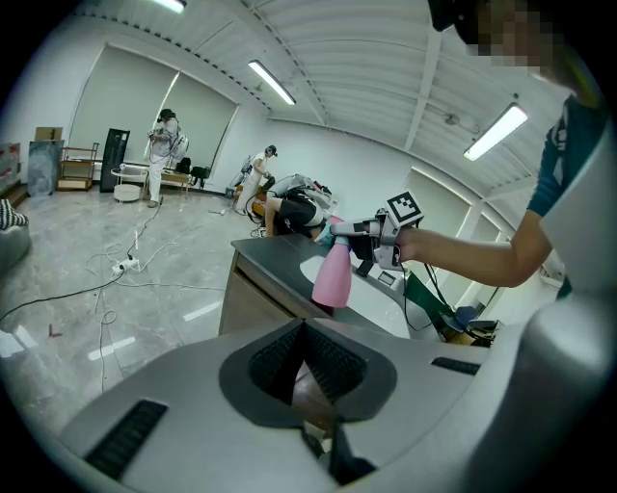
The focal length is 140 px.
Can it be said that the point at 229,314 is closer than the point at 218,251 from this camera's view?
Yes

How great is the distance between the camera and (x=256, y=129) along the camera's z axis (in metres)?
3.548

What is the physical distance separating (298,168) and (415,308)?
3689mm

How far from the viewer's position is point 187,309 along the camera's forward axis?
80.9cm

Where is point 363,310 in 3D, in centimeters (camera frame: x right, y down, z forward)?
(17.9, 21.0, 42.5)

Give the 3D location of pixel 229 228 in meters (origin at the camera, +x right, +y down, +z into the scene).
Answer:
(-1.303, -0.278, 2.256)

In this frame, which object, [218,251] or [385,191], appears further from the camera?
[385,191]

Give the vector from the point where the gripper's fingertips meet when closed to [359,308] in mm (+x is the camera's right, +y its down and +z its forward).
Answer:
(153, 147, 313)

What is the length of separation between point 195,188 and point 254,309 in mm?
4163

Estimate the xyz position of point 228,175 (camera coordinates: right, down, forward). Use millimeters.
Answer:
(-2336, -2068, 3764)

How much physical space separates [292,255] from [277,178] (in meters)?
3.713

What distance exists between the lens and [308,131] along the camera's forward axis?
125.44 inches

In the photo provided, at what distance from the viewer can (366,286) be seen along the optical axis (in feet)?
1.972

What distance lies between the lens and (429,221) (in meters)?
2.502

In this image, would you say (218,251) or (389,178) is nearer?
(218,251)

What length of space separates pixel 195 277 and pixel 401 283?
11.107 feet

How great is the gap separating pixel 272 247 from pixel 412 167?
11.329ft

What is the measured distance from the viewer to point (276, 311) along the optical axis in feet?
1.256

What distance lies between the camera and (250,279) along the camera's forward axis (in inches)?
16.45

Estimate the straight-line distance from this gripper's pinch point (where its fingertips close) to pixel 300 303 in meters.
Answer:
0.247

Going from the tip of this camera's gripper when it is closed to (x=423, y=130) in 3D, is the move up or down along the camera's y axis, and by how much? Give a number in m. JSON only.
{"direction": "up", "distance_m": 2.040}

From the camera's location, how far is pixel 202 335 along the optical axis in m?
0.720

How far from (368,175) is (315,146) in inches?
58.79

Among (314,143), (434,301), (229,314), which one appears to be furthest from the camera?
(314,143)

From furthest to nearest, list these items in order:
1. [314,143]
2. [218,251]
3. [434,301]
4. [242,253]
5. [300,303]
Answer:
[314,143]
[434,301]
[218,251]
[242,253]
[300,303]

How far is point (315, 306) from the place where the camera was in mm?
324

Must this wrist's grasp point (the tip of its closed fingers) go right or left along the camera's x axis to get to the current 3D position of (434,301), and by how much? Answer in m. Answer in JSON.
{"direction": "right", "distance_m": 2.133}
